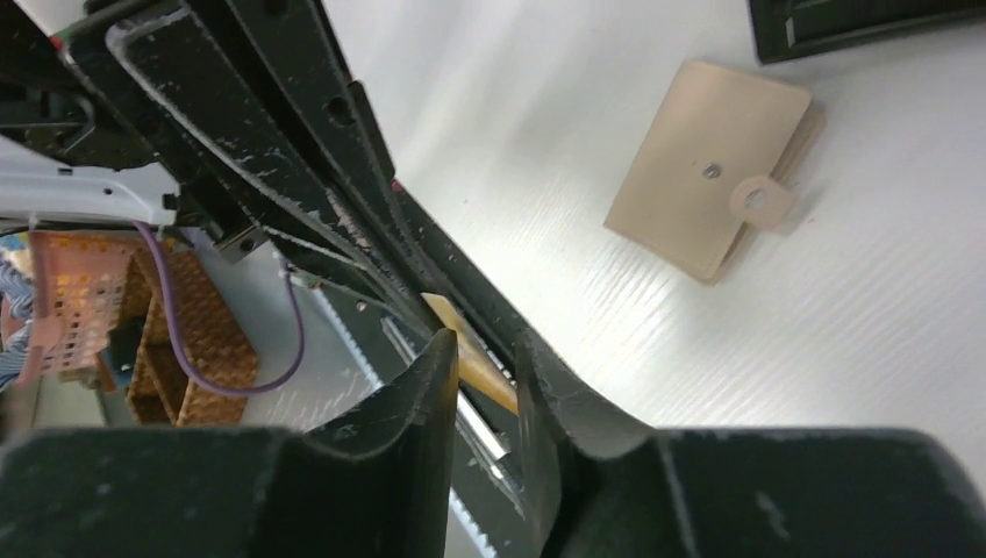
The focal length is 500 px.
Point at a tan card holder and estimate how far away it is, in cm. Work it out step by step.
Location: (737, 124)
Edges: (673, 263), (763, 79)
Apparent span = sqrt((763 - 673)^2 + (263 - 79)^2) = 205 px
Actual span ≈ 10.3 cm
Depth = focal length * actual span / apparent span = 500 * 10.3 / 205 = 25.1 cm
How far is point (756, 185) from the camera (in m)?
0.23
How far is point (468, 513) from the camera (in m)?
0.40
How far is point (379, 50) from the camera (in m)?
0.47
